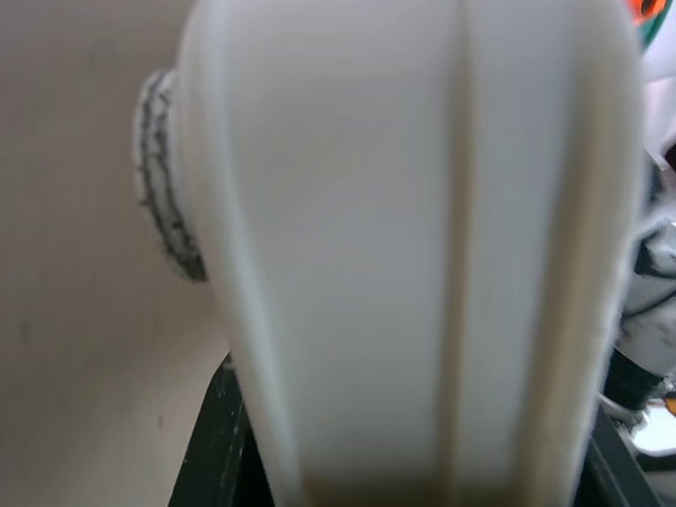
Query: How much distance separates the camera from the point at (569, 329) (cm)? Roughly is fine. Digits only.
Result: 6
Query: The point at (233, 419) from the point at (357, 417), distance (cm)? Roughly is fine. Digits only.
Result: 2
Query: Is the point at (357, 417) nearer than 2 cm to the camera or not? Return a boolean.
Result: False
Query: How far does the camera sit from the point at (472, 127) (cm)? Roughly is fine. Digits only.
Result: 5
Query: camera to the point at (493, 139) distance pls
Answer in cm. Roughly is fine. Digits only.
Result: 5
